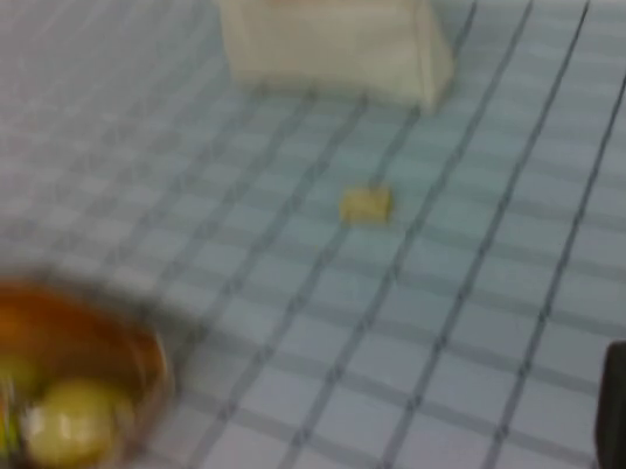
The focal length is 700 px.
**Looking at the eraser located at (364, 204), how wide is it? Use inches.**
about 1.6 in

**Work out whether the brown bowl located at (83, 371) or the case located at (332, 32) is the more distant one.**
the case

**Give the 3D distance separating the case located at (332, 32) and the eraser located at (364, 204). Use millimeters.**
about 138 mm

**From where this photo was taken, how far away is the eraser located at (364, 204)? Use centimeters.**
about 50.1 cm

